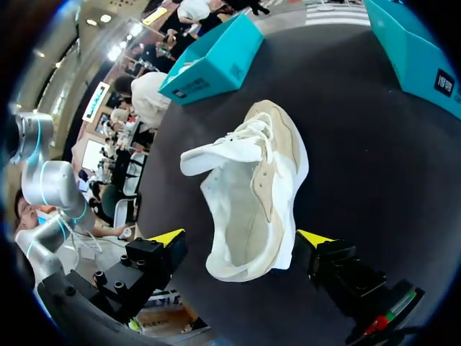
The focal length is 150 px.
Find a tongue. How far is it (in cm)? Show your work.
Position in the image: (199, 160)
Endpoints: (180, 164), (260, 147)
Size in pixels = sqrt((260 - 180)**2 + (164 - 147)**2) = 82 px
Real size ~ 8.3 cm
Distance from the camera = focal length * real size / size in pixels = 150 * 8.3 / 82 = 15.2 cm
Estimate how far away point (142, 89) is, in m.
0.776
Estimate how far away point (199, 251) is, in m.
0.328
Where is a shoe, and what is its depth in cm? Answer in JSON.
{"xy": [247, 156], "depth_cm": 14.7}
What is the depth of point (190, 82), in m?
0.393
